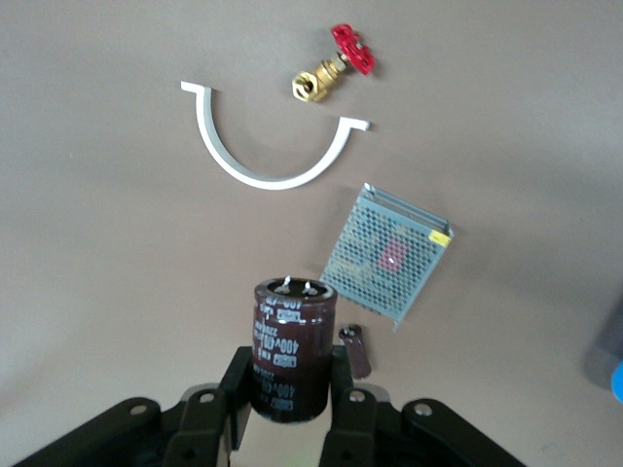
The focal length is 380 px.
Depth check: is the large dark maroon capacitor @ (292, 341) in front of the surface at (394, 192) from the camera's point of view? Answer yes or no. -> yes
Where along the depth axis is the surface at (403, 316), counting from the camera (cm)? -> Approximately 41.0 cm.
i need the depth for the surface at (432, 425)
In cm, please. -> The surface at (432, 425) sits about 10.2 cm away.
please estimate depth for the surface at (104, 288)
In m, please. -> 0.537 m, roughly.
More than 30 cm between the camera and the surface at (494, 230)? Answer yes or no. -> yes
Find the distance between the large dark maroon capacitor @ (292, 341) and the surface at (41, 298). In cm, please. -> Looks like 60.6 cm.
